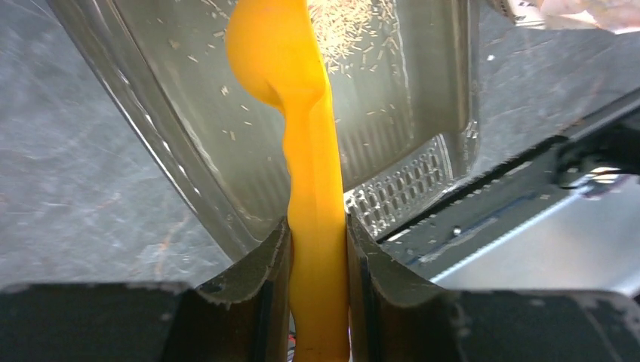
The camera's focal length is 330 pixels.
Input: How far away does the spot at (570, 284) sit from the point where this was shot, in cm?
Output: 67.8 cm.
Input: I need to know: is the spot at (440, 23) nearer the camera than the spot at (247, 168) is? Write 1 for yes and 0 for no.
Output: 1
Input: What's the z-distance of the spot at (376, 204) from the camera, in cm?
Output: 29.8 cm.
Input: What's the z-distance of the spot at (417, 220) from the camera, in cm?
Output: 44.1 cm.
